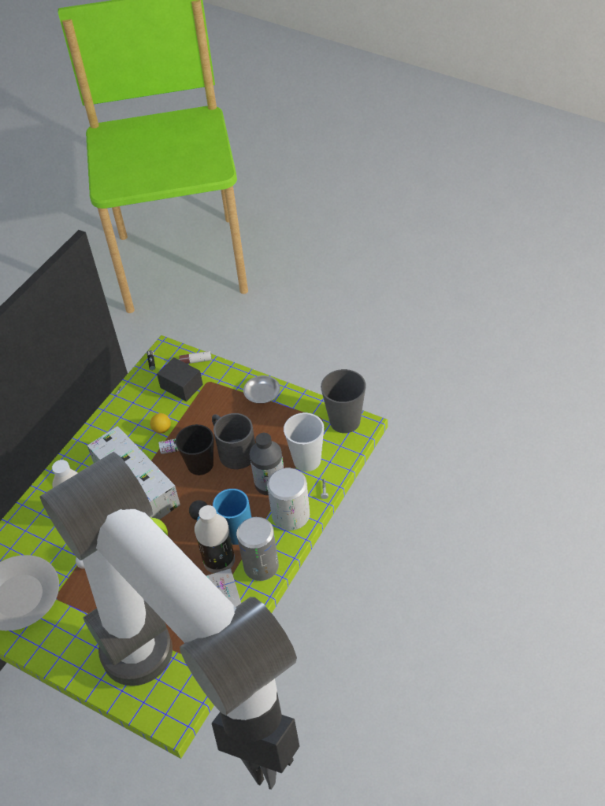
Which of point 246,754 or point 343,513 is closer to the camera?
point 246,754

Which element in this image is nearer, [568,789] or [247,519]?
[247,519]

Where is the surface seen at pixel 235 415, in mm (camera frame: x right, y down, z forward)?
(-136, 25, 1997)

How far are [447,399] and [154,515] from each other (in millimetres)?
1250

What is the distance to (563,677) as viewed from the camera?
234.2cm

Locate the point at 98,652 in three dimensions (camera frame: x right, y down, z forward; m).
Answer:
(-0.357, 0.438, 1.731)

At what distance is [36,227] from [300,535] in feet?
6.973

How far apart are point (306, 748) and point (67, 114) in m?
2.818

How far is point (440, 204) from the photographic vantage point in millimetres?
3510

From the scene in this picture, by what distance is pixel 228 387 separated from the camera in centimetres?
215.8

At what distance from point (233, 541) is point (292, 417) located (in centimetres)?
27.0

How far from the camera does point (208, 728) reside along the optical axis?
2317 millimetres

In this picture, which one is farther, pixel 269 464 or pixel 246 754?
pixel 269 464

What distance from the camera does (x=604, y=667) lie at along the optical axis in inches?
92.61

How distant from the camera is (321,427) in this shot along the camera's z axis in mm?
1950

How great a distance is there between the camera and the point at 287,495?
1.827m

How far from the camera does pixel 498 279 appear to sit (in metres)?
3.240
